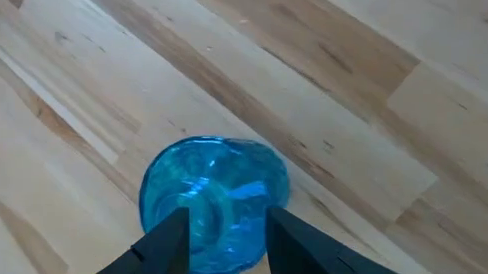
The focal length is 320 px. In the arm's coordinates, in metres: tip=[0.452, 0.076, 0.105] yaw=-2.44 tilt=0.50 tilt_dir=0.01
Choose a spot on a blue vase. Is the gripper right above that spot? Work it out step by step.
Blue vase: pixel (216, 175)
Going straight down, the gripper lands at: (245, 207)
Offset right in the image ≈ -0.012 m
Offset up in the image ≈ 0.013 m
Image right, in the arm's axes = (cos(yaw), sin(yaw)) = (cos(-2.44), sin(-2.44)) = (-0.764, -0.645)
Image up, in the arm's axes = (-sin(yaw), cos(yaw)) = (0.645, -0.764)
Move = offset right * image right + offset up * image up = -0.012 * (-0.764, -0.645) + 0.013 * (0.645, -0.764) = (0.018, -0.002) m
Target = tip + move = (0.452, 0.076) + (0.018, -0.002) = (0.470, 0.074) m
Distance to move = sqrt(0.018^2 + (-0.002)^2) = 0.018 m
Lined up (within 0.02 m)? 0.018 < 0.02, so yes
